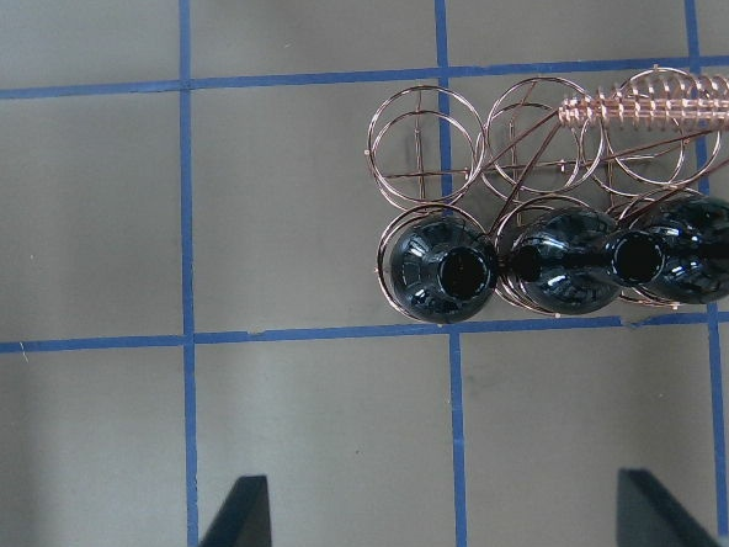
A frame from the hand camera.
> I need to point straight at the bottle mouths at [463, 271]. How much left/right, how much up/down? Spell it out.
right two centimetres / up five centimetres
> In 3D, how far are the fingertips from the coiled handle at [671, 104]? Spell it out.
fifteen centimetres
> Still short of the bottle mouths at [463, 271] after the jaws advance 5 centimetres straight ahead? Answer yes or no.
yes
